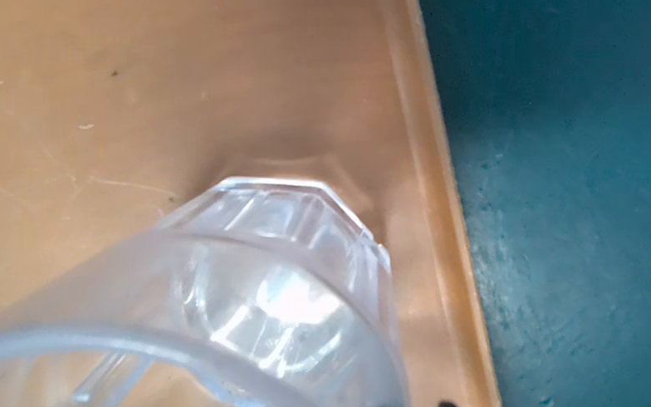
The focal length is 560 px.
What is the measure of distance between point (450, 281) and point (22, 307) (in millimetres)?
125

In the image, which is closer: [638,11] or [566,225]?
[638,11]

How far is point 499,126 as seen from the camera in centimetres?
15.3

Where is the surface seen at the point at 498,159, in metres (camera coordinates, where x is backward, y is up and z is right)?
(-0.155, 0.012, 0.050)

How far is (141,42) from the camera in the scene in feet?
0.515

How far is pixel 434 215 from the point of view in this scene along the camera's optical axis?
0.160 m

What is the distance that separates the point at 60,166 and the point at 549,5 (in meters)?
0.144

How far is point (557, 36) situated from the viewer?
143 mm

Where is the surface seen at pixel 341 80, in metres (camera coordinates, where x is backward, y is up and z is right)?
(-0.152, 0.032, 0.005)

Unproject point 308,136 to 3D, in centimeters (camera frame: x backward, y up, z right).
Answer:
(-15.8, 1.8, -0.4)

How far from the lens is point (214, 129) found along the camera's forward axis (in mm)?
161

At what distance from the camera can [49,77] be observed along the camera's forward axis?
164 millimetres

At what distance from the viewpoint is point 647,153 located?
14.9 cm

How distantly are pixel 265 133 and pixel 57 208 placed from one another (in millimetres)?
65

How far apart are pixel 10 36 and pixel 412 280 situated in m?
0.129

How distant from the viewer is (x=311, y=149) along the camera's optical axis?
6.27 inches

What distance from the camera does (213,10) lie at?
0.151 m

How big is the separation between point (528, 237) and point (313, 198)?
0.064 m

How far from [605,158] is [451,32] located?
0.182ft
